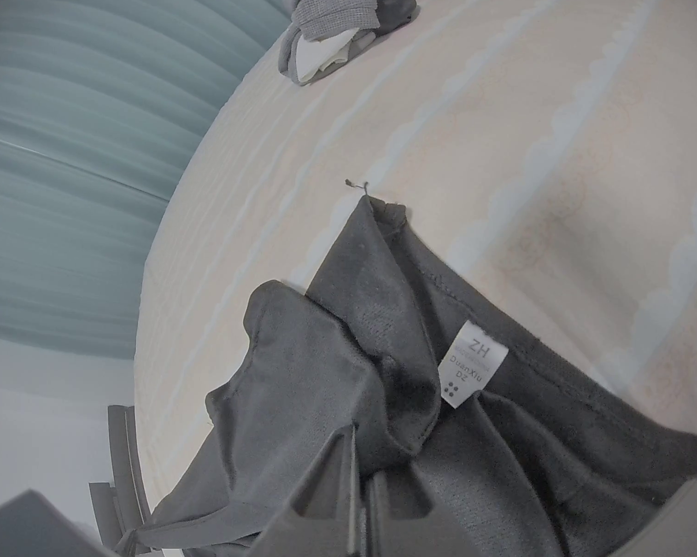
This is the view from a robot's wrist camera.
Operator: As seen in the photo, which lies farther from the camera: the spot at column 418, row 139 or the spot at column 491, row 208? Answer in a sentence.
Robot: My answer is the spot at column 418, row 139.
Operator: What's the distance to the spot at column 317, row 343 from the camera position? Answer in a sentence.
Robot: Its depth is about 4.9 in.
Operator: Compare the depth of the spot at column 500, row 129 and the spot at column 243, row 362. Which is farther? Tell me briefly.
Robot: Farther: the spot at column 243, row 362
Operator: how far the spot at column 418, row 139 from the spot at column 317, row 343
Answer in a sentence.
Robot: I'd say 5.2 in.
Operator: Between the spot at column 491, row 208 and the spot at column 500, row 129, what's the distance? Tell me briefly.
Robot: About 2.0 in apart.
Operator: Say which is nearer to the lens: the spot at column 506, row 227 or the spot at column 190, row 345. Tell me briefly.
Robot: Closer: the spot at column 506, row 227
